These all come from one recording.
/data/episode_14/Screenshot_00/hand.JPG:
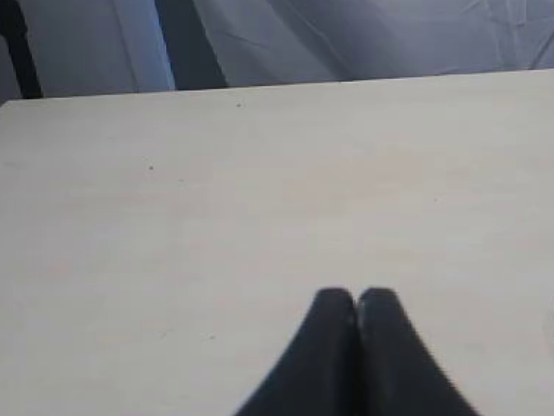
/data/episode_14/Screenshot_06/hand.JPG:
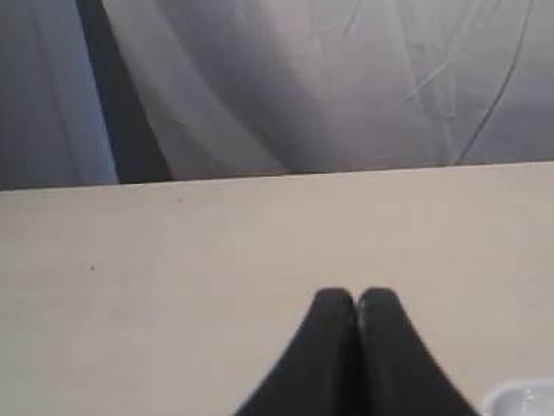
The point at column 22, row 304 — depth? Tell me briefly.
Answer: Around 57.9cm.
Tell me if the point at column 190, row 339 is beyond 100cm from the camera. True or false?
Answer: False.
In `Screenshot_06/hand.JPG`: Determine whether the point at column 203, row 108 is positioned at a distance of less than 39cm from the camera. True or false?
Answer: False.
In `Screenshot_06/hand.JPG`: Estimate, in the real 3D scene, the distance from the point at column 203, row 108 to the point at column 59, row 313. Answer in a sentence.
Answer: I get 45.0cm.
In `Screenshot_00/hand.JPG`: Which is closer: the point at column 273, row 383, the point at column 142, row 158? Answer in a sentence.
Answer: The point at column 273, row 383 is the nearer one.
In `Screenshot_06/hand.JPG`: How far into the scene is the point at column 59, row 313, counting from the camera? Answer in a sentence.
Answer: That's 56.1cm.
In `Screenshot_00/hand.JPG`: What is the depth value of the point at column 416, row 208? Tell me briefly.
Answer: Depth: 48.5cm.
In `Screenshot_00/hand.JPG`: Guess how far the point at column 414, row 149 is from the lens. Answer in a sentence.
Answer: I'd estimate 55.6cm.
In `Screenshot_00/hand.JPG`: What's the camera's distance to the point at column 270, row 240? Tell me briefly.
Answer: Somewhere near 47.9cm.
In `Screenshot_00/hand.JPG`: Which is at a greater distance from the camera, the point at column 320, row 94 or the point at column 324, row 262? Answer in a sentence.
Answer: The point at column 320, row 94 is farther.
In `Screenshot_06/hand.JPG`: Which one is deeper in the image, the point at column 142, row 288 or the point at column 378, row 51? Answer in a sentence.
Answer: I think the point at column 378, row 51.
